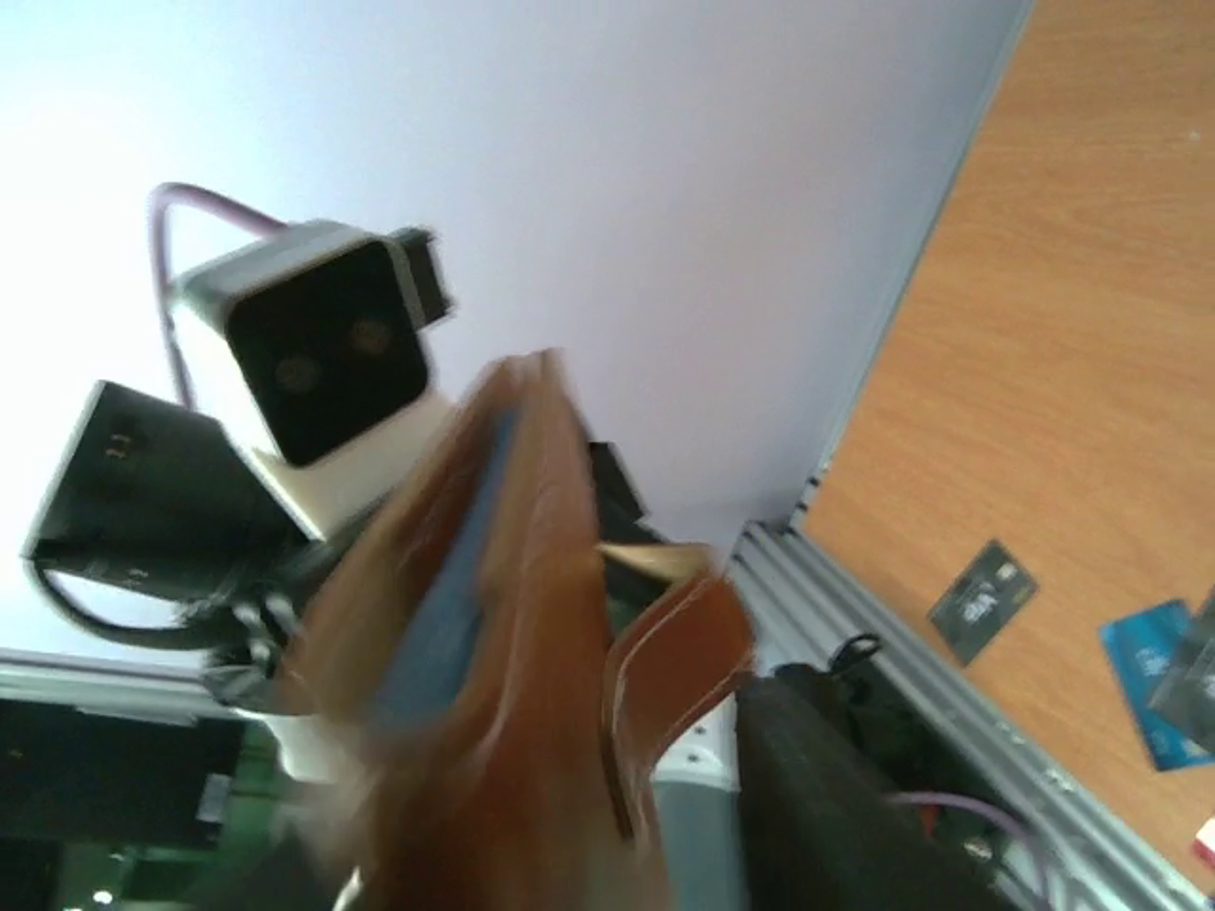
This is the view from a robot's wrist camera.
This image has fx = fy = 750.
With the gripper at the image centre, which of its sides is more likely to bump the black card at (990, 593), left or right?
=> Right.
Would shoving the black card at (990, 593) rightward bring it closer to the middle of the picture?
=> No.
